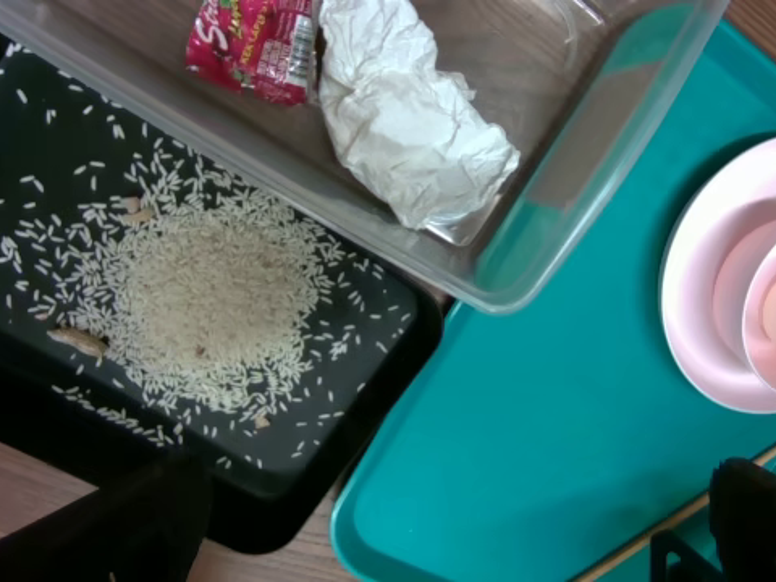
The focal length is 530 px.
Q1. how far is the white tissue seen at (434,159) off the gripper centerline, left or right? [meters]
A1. Maybe 0.014 meters to the left.

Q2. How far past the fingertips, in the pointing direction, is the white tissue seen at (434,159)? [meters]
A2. About 0.190 meters along the axis.

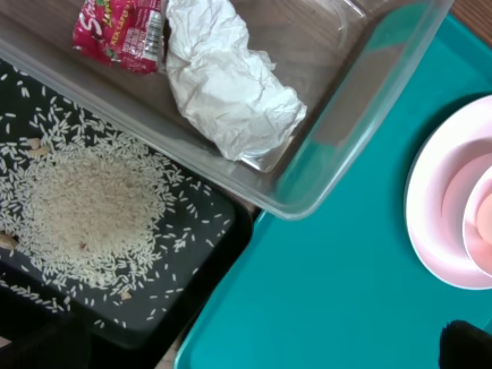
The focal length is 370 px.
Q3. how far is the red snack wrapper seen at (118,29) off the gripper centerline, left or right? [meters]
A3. Maybe 0.104 meters to the left.

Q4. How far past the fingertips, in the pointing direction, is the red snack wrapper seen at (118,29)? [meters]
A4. About 0.214 meters along the axis.

